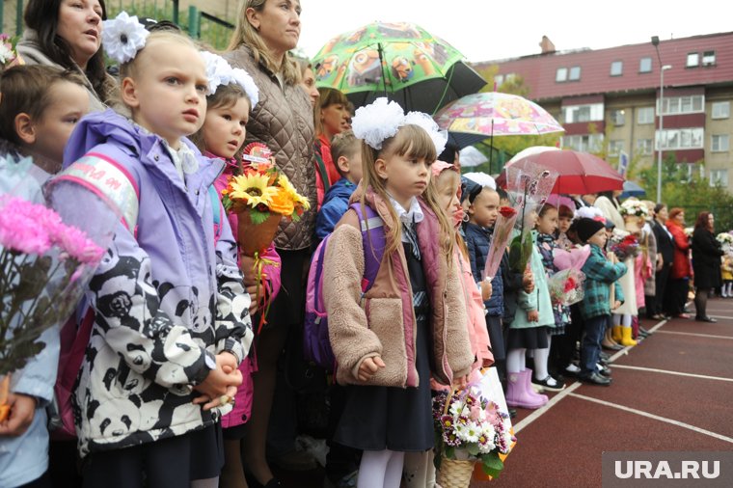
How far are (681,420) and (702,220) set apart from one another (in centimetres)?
946

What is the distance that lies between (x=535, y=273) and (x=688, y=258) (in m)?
8.89

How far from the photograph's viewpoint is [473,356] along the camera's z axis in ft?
10.7

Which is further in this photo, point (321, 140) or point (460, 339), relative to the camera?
point (321, 140)

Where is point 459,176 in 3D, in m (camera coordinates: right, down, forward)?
(0.63, -0.46, 4.14)

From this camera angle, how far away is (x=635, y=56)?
4931 centimetres

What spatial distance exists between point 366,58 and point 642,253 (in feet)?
24.8

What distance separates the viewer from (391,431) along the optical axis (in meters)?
2.95

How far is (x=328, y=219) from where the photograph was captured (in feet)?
11.5

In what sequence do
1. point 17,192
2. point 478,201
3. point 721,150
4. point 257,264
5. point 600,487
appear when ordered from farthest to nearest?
point 721,150, point 478,201, point 600,487, point 257,264, point 17,192

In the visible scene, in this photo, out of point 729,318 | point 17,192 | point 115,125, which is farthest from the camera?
point 729,318

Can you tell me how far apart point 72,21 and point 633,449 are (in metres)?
4.57

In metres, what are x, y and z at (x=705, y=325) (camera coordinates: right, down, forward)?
(6.65, 1.60, 12.09)

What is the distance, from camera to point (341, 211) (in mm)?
3504

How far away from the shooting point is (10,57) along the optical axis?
234 cm

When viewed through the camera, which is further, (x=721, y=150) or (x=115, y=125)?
(x=721, y=150)

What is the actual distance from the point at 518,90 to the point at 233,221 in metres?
24.7

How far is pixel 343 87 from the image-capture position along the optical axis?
5.04 m

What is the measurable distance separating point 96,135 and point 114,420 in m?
0.87

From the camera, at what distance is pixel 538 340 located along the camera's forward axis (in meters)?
6.07

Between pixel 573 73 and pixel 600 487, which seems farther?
pixel 573 73

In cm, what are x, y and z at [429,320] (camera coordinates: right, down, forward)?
(32, 39, 313)

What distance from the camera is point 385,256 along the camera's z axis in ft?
9.62
